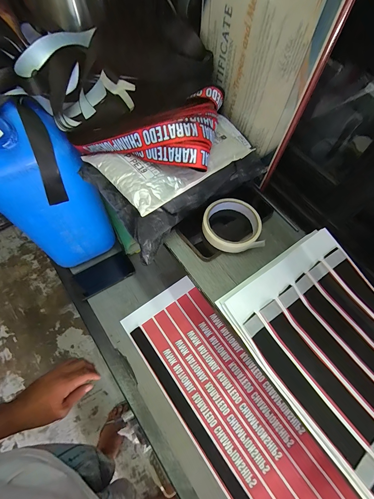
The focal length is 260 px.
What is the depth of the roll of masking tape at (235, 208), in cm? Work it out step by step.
Opposite edges: (201, 225), (262, 225)
Actual size: about 9.7 cm
Apparent size = 262 - 201 = 61 px
Depth = focal length * actual size / apparent size = 260 * 9.7 / 61 = 41.3 cm
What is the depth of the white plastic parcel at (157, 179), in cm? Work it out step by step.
Opposite edges: (82, 159), (253, 148)
Actual size: about 25.2 cm
Apparent size = sqrt((253 - 82)^2 + (159 - 148)^2) = 171 px
Depth = focal length * actual size / apparent size = 260 * 25.2 / 171 = 38.3 cm
